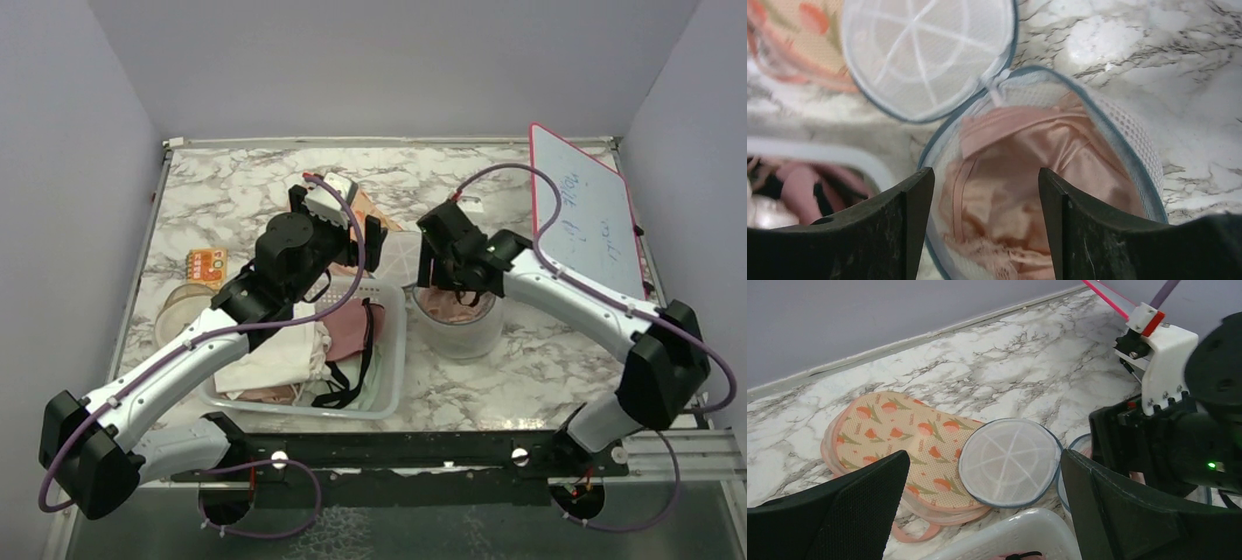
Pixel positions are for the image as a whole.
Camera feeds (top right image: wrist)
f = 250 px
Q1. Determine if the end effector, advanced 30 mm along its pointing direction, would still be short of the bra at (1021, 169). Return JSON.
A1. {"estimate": false}

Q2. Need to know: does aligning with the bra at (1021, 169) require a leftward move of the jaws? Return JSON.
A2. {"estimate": false}

